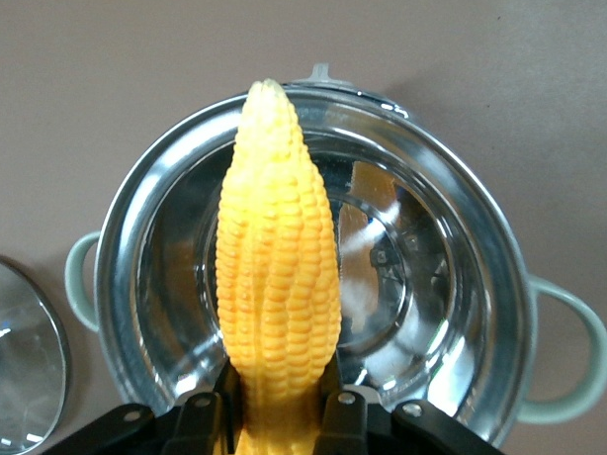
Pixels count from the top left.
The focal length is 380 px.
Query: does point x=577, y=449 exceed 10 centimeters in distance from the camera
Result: Yep.
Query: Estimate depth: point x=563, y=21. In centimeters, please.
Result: About 26.1 centimeters.
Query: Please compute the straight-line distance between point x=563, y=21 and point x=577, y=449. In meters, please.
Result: About 0.320 meters.
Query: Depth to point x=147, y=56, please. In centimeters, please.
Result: About 34.5 centimeters.
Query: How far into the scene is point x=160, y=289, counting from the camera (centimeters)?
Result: About 22.0 centimeters.
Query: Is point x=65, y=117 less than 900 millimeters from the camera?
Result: Yep.
